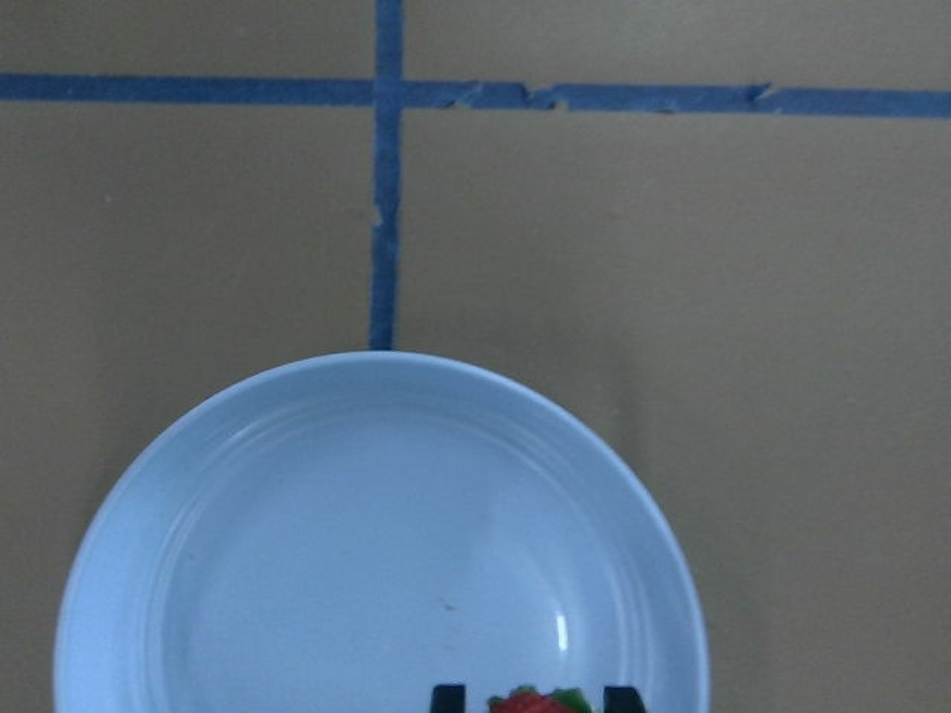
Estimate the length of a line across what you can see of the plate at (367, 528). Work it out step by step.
Actual span ≈ 17.9 cm
Edges: (88, 532), (670, 532)
Span in pixels = 670 − 88 = 582 px
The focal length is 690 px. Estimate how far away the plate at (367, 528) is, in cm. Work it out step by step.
Distance from the camera = focal length × actual span / span in pixels = 690 × 17.9 / 582 = 21.2 cm
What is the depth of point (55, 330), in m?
0.240
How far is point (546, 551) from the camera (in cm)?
23.2
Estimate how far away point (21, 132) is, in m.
0.242
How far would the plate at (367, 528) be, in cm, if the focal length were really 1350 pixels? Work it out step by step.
Distance from the camera = focal length × actual span / span in pixels = 1350 × 17.9 / 582 = 41.5 cm
